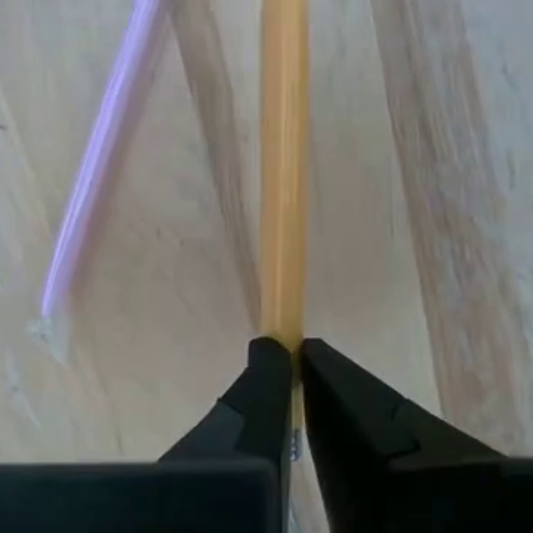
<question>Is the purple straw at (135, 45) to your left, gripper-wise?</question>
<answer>Yes.</answer>
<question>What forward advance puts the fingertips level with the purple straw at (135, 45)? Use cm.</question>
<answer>For the fingertips to be even with the purple straw at (135, 45), the arm must advance 3.3 cm.</answer>
